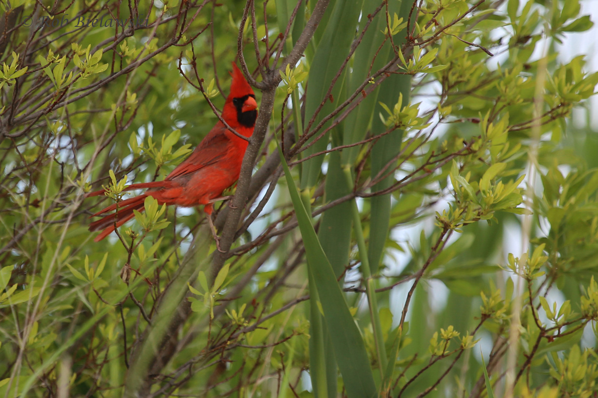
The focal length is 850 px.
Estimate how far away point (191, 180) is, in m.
0.823
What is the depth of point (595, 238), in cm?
76.8
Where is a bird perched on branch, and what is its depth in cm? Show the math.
Pixel: (197, 166)
Edges: (95, 240), (256, 111)
Size in the image = √((256 - 95)² + (240 - 111)²) = 206 px
True size ≈ 20.5 cm
Depth = focal length · true size / size in the image = 850 · 20.5 / 206 = 84.6 cm
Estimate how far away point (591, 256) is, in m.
0.767
